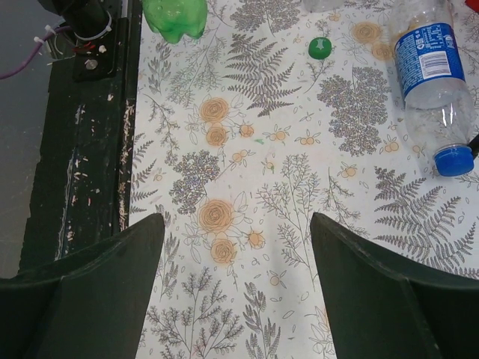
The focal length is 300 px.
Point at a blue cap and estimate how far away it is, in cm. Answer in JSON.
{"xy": [454, 161], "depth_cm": 27.9}
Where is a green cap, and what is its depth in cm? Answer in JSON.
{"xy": [319, 45], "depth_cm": 39.3}
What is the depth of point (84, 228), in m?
0.37
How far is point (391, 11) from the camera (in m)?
0.41
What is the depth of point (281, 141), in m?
0.36
